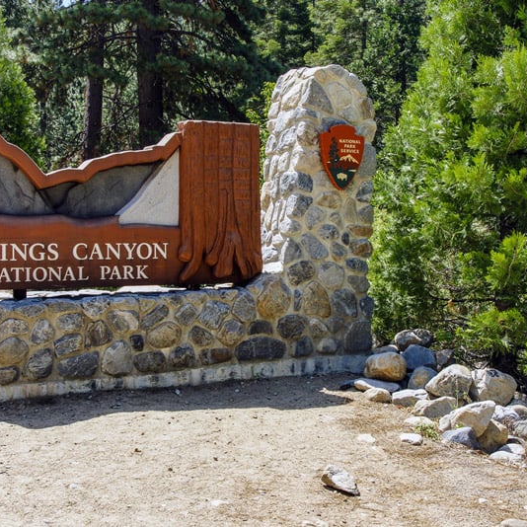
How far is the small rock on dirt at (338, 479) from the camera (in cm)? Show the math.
Edge pixels: (320, 476), (359, 492)
True span ≈ 24.1 cm
Apparent span = √((359 − 320)² + (492 − 476)²) = 42 px
Focal length ≈ 700 px
Depth = focal length × true span / apparent span = 700 × 24.1 / 42 = 401.7 cm
